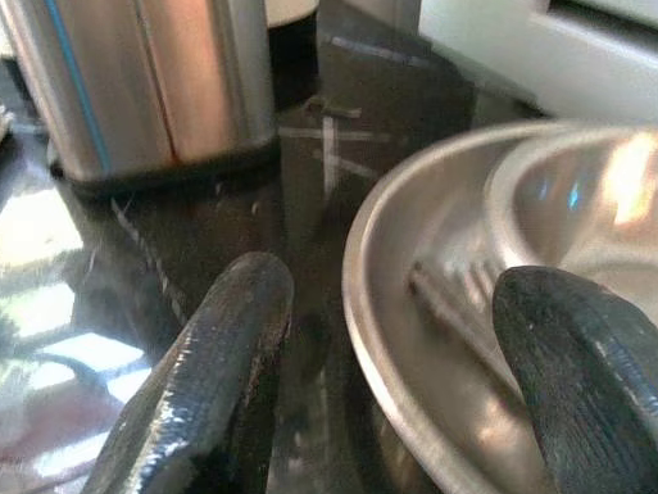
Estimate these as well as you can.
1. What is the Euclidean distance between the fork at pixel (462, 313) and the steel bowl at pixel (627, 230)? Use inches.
About 2.8 inches
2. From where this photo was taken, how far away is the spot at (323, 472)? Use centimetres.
About 13.8 centimetres
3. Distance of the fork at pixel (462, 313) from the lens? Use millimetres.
About 163 millimetres
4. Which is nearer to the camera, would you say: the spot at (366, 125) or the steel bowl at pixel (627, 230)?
The steel bowl at pixel (627, 230)
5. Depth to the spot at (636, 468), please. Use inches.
About 2.3 inches
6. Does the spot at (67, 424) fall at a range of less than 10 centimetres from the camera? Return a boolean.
False
